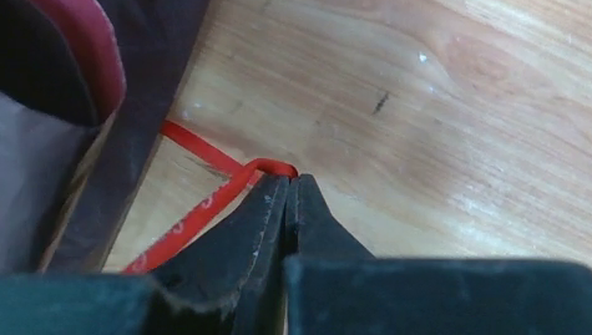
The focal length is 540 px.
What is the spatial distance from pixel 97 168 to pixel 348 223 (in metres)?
0.079

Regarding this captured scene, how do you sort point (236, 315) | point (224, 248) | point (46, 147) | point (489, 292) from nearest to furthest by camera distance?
1. point (489, 292)
2. point (236, 315)
3. point (224, 248)
4. point (46, 147)

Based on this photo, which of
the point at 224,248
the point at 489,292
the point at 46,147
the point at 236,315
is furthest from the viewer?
the point at 46,147

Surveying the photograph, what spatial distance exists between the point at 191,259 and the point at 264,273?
0.040 ft

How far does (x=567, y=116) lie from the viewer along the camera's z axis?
143mm

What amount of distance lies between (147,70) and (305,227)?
8.7 cm

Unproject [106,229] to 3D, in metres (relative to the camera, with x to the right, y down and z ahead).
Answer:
(-0.060, 0.019, 0.174)

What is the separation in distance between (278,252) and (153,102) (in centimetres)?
8.7

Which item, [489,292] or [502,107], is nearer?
[489,292]

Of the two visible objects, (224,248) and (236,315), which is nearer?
(236,315)

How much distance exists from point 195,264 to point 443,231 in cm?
9.2

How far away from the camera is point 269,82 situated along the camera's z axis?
0.518ft

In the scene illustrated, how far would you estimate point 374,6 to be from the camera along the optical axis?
148 millimetres

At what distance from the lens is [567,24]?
13.8 centimetres

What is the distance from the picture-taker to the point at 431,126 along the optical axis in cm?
15.1

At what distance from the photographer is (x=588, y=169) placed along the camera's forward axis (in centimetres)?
14.4

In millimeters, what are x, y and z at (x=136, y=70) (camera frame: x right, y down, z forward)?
(-48, -30, 162)

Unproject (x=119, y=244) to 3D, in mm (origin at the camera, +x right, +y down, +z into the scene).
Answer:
(-57, 25, 178)

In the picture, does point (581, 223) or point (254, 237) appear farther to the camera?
point (581, 223)

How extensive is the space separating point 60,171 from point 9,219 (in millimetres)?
20

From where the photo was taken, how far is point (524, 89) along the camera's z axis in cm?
14.4

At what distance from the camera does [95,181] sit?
16.9 centimetres

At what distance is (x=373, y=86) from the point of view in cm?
15.2
